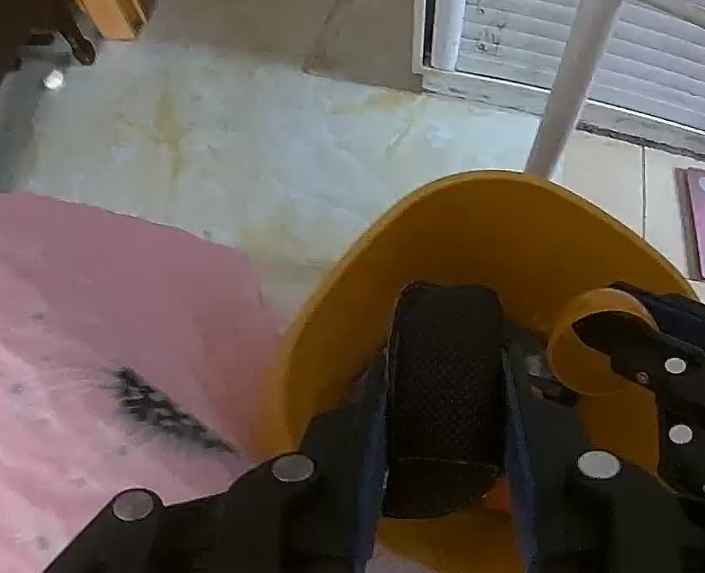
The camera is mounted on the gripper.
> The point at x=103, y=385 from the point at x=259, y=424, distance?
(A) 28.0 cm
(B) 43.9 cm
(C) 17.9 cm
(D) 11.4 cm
(D) 11.4 cm
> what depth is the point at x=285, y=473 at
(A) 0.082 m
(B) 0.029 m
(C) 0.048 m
(A) 0.082 m
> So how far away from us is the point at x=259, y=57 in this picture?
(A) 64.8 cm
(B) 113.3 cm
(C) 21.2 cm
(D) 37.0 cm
(B) 113.3 cm
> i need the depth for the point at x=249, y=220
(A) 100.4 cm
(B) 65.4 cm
(A) 100.4 cm
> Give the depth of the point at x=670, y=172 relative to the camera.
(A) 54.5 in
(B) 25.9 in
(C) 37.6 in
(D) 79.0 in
(C) 37.6 in
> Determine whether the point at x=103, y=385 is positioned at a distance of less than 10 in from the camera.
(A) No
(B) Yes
(B) Yes
